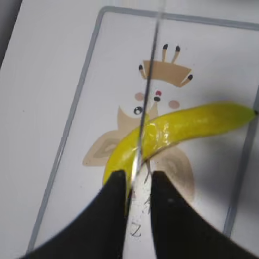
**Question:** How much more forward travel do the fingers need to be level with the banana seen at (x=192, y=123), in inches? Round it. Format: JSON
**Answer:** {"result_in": 6}

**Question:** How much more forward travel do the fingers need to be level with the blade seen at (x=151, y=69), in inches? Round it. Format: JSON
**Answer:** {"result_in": 9}

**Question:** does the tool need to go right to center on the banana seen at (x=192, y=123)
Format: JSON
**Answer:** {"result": true}

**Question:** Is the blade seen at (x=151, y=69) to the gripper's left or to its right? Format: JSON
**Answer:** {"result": "right"}

